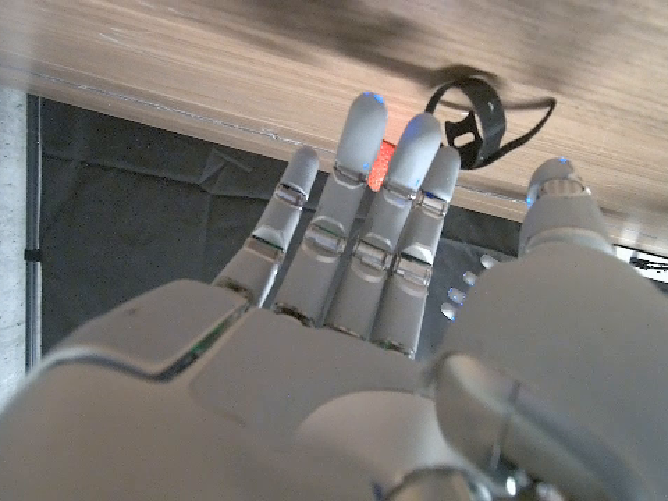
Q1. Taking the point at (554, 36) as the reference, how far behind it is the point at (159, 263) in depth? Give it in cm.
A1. 67.8cm

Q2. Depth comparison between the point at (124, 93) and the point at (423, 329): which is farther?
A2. The point at (423, 329)

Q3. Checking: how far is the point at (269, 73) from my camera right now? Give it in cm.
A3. 20.4cm

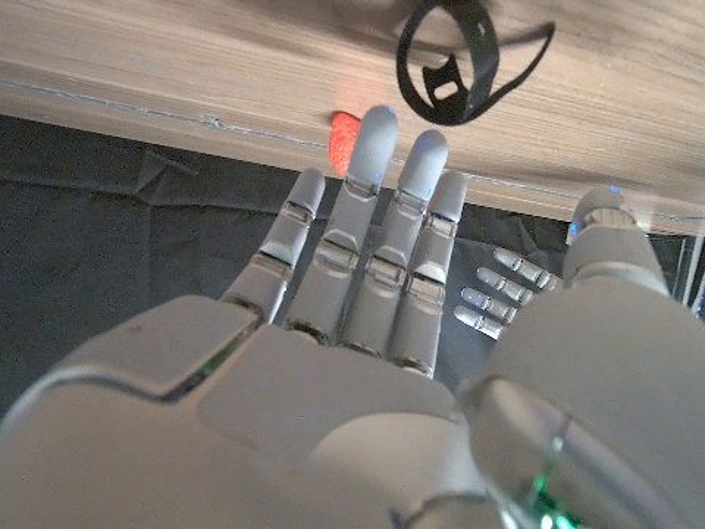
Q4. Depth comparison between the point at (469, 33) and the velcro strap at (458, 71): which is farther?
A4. The velcro strap at (458, 71)

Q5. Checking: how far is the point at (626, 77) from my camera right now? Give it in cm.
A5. 14.0cm

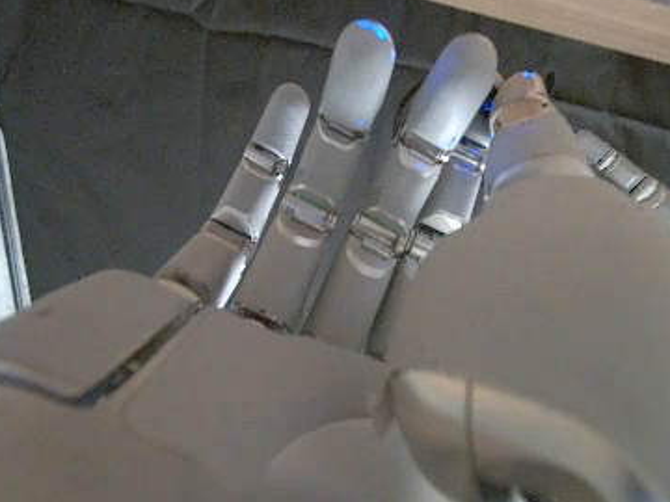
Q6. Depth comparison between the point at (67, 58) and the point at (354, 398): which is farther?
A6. The point at (67, 58)

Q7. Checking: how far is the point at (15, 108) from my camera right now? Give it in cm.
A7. 74.6cm

